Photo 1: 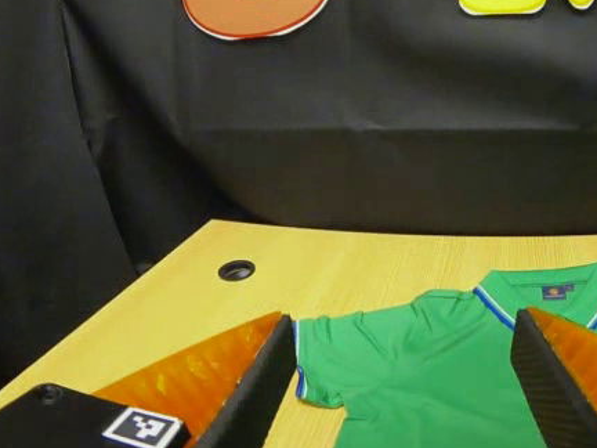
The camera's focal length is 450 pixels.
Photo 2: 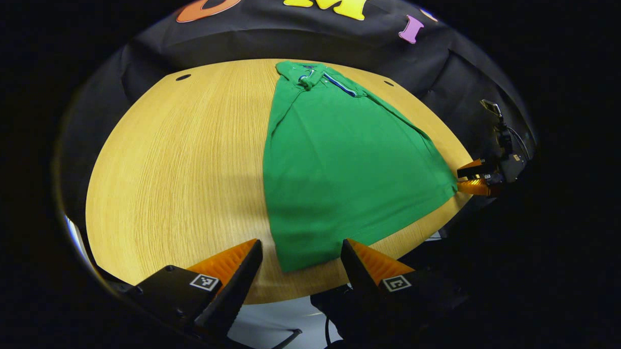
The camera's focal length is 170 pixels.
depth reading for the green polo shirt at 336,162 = 20 cm
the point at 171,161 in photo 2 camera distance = 15 cm
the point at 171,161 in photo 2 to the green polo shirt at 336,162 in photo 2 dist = 22 cm
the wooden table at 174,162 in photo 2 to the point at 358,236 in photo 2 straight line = 24 cm
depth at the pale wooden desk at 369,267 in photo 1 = 56 cm
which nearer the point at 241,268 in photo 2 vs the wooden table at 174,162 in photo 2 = The point at 241,268 in photo 2
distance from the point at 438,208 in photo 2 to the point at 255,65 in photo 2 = 64 cm
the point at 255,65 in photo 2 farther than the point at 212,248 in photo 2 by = 28 cm
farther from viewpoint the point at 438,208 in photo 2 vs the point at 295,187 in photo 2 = The point at 438,208 in photo 2
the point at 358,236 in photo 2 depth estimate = 15 cm
